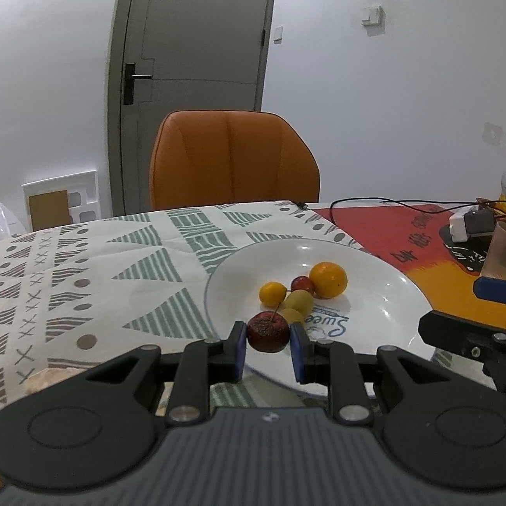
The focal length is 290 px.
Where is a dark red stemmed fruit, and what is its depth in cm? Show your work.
Pixel: (268, 331)
Opposite edges: (268, 310), (268, 353)
Span in the image = 353 − 310 = 43 px
True span ≈ 2.1 cm
Depth = focal length × true span ÷ span in the image = 290 × 2.1 ÷ 43 = 14.2 cm
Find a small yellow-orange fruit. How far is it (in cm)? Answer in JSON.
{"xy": [271, 293], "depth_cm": 26.3}
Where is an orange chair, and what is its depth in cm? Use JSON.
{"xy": [233, 159], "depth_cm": 73.1}
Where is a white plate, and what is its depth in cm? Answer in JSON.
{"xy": [381, 307], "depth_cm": 27.5}
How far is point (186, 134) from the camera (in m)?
0.620
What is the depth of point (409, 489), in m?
0.034
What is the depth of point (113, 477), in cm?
3.6
